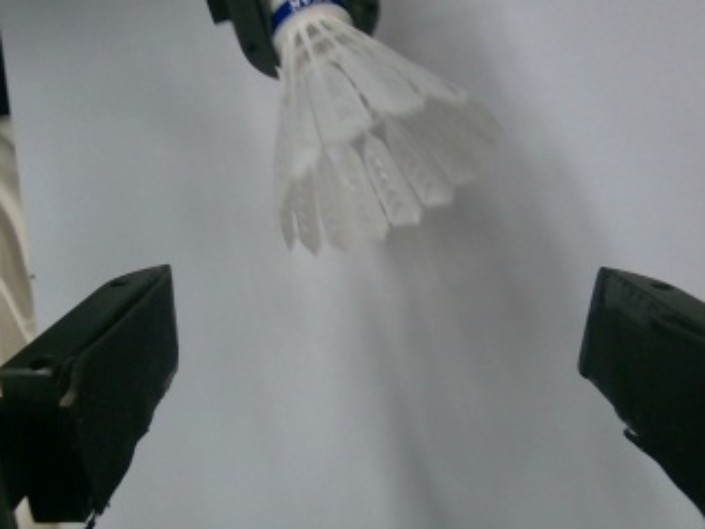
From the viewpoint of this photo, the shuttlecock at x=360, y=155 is 0.116 m away.
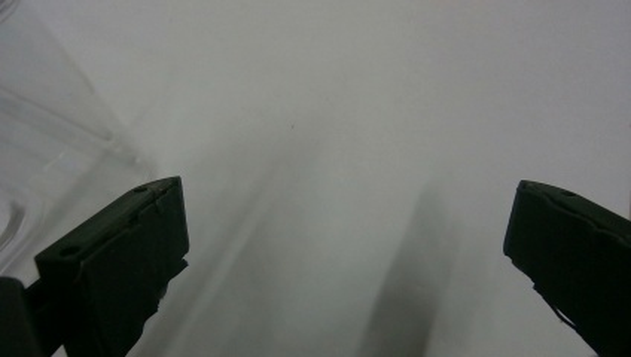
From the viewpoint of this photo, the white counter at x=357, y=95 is 0.157 m away.
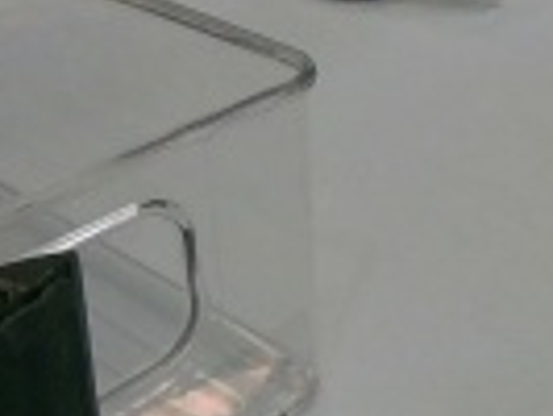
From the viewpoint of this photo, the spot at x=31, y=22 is 0.235 m away.
